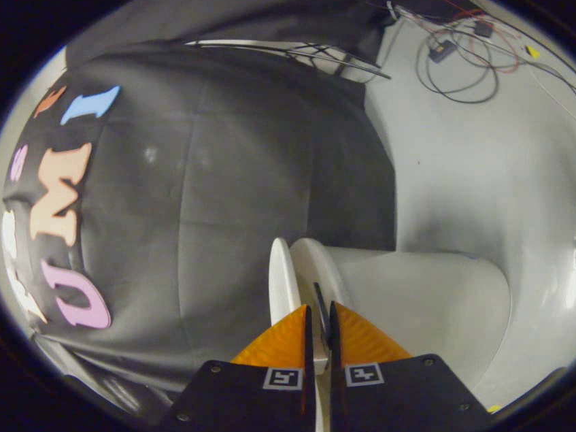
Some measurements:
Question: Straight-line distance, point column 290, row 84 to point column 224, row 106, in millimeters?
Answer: approx 271 mm

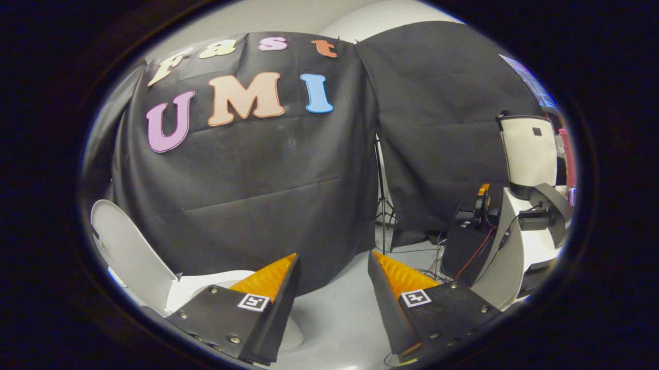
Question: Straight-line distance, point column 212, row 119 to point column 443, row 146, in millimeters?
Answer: approx 1203 mm

